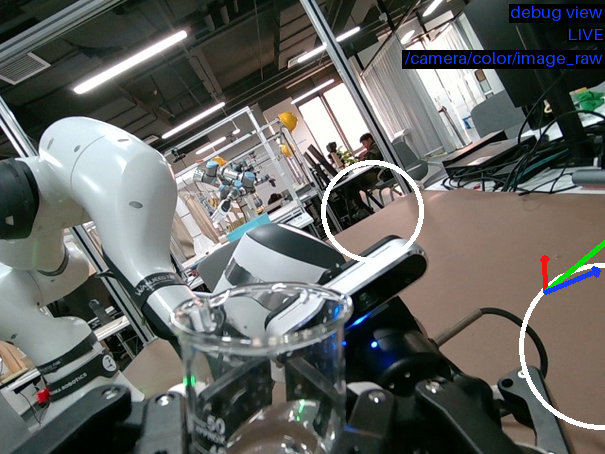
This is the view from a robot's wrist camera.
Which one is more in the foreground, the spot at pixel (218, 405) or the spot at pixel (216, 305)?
the spot at pixel (218, 405)
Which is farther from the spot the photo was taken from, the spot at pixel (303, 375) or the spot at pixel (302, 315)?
the spot at pixel (302, 315)
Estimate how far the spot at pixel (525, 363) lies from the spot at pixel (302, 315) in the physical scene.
0.334 meters
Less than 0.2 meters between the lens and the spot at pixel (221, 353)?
yes
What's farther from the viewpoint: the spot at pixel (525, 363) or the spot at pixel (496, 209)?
the spot at pixel (496, 209)
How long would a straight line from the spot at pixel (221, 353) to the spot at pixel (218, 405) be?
0.014 meters
